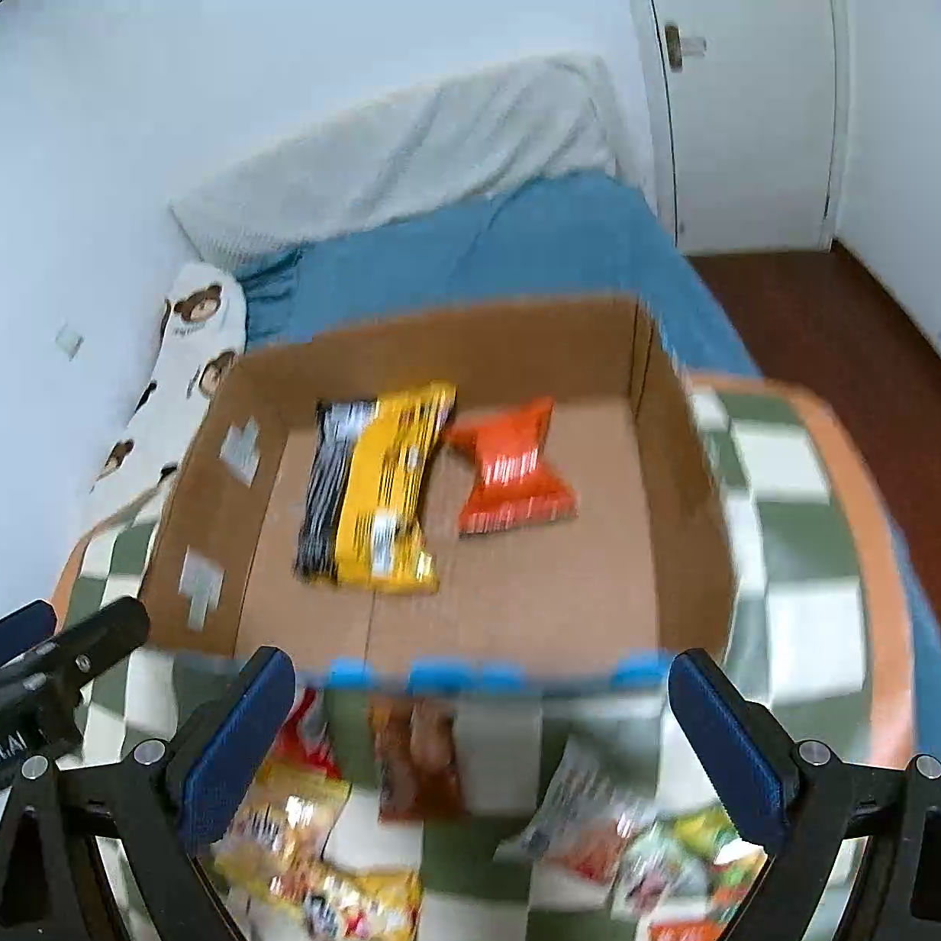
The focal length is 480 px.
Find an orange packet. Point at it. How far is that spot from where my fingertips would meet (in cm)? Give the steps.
Where the fingertips would meet: at (481, 648), depth ≈ 12.9 cm
Orange packet: at (514, 474), depth ≈ 33.1 cm
Forward = object depth − fingertip depth = 33.1 − 12.9 = 20.2 cm
Right of the fingertips ≈ 2.4 cm
Down from the fingertips ≈ -6.7 cm
Distance = √(forward² + right² + down²) = √(20.2² + 2.4² + (-6.7)²) = 21.4 cm
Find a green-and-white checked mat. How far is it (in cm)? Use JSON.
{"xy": [787, 536], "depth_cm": 28.6}
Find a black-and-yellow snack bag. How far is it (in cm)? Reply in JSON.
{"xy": [375, 495], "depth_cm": 32.6}
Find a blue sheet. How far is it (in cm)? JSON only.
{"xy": [523, 243], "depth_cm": 107.0}
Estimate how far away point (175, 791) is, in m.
0.056
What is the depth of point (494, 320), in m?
0.324
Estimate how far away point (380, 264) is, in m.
1.186
